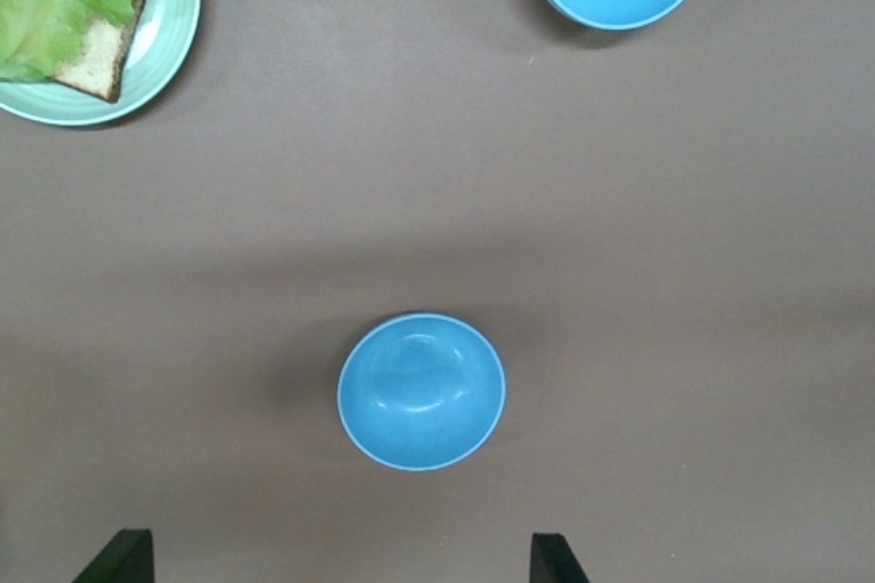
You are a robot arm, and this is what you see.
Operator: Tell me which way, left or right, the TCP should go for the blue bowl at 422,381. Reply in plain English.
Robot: To grasp the blue bowl at 422,381, the jaws have to slide right.
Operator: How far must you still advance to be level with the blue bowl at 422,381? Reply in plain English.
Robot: Counting only the direction the gripper points, the blue bowl at 422,381 is ahead of the jaw tips by 39 centimeters.
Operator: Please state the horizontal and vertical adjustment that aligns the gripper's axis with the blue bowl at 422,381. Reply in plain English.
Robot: Aligning the claw with the blue bowl at 422,381 in gripper coordinates takes 4 centimeters to the right and 4 centimeters down.
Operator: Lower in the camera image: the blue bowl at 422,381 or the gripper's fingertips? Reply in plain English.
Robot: In the camera image, the gripper's fingertips appear lower than the blue bowl at 422,381.
